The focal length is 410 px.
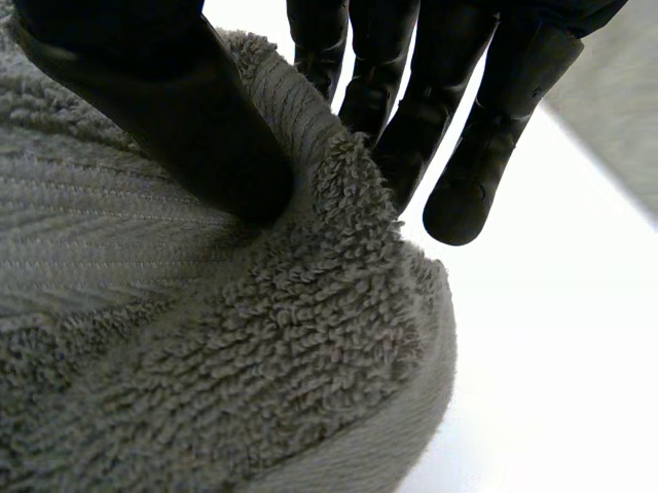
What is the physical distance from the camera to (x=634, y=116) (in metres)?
0.487

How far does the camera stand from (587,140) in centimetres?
53.0

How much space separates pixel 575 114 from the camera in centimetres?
53.5

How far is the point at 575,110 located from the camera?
0.534 m

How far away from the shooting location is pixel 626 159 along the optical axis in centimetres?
50.1

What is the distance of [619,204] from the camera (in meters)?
0.485

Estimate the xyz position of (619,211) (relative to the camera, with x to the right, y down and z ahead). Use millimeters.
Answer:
(350, -38, 478)

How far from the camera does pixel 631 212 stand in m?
0.485

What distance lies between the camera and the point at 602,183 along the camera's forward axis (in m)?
0.498

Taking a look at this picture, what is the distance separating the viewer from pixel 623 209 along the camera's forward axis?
19.00 inches
